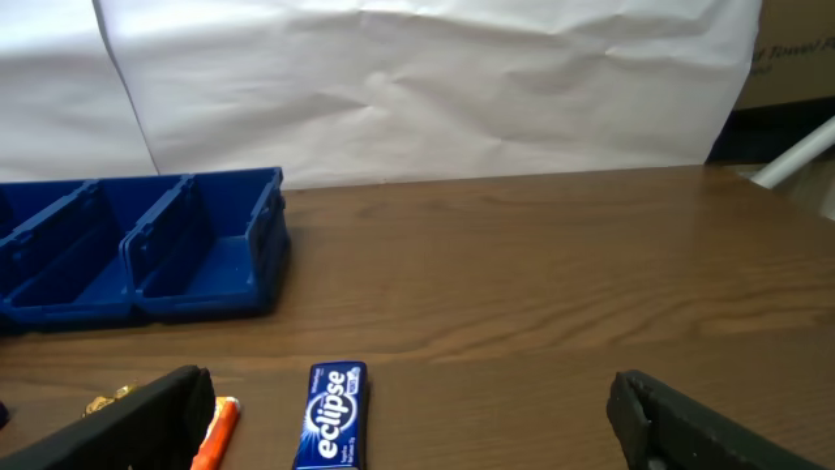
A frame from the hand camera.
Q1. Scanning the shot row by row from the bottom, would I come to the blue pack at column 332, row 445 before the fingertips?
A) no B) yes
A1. B

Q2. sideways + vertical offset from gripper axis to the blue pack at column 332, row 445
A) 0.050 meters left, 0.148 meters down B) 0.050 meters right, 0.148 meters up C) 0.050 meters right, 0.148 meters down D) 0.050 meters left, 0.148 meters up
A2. A

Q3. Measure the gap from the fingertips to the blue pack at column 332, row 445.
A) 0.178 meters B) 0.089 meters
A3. A

